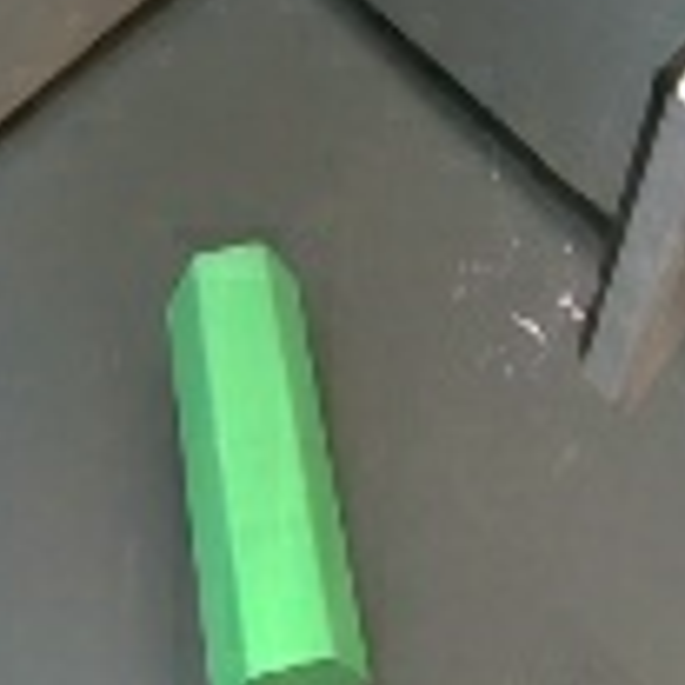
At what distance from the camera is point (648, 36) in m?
0.347

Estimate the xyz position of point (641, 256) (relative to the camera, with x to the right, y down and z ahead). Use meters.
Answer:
(0.035, -0.008, 0.123)

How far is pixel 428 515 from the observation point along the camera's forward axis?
1.034ft

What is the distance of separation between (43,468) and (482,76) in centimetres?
18.4

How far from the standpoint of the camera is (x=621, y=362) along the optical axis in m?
0.133

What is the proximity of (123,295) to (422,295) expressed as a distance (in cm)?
10.0

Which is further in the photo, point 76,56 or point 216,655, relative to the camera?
point 76,56

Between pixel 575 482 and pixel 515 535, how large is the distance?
0.024 m

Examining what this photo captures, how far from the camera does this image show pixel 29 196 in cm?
36.4

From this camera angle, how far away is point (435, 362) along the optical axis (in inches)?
13.32

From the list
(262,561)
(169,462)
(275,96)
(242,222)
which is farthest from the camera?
(275,96)

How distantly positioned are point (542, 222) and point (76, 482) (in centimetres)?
17.0

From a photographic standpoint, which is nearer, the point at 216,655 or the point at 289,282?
the point at 216,655

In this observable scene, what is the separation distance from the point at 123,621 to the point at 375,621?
72mm

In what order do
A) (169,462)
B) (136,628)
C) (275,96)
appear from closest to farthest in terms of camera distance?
(136,628)
(169,462)
(275,96)

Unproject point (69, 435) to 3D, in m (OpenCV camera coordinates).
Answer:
(-0.085, 0.022, 0.324)

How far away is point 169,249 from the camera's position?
0.355 metres

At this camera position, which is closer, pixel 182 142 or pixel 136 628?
pixel 136 628

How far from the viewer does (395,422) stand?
32.9cm

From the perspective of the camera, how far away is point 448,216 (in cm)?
36.5

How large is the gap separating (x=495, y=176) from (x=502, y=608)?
124 millimetres

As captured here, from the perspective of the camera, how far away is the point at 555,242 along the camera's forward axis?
0.361 meters

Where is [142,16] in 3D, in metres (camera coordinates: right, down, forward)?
(-0.078, -0.096, 0.404)
